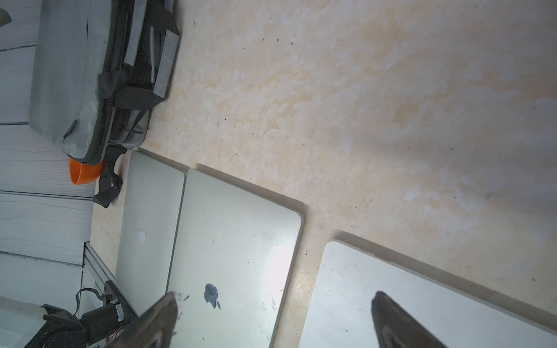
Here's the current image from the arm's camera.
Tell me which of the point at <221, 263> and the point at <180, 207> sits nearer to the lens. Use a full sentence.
Of the two, the point at <221, 263> and the point at <180, 207>, the one nearest the camera is the point at <221, 263>.
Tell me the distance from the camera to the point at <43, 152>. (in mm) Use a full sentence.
The estimated depth of the point at <43, 152> from the camera is 488 mm.
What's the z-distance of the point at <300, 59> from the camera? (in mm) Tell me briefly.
The point at <300, 59> sits 225 mm from the camera.
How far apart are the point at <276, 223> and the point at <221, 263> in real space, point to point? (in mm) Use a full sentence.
The point at <276, 223> and the point at <221, 263> are 110 mm apart.
